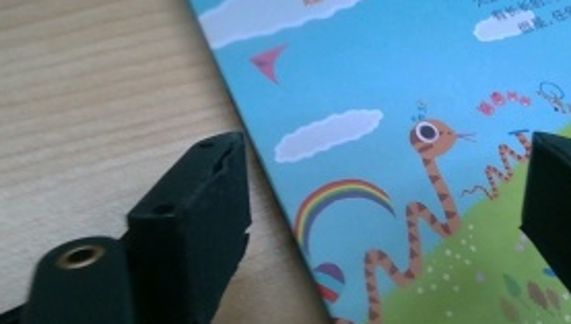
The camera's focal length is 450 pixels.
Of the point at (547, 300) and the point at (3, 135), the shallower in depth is the point at (547, 300).
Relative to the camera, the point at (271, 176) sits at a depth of 12 centimeters.
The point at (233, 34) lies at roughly 14 centimeters from the camera.
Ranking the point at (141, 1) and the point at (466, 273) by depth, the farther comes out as the point at (141, 1).
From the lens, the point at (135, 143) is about 13 centimeters away.
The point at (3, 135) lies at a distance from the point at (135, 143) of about 3 centimeters.
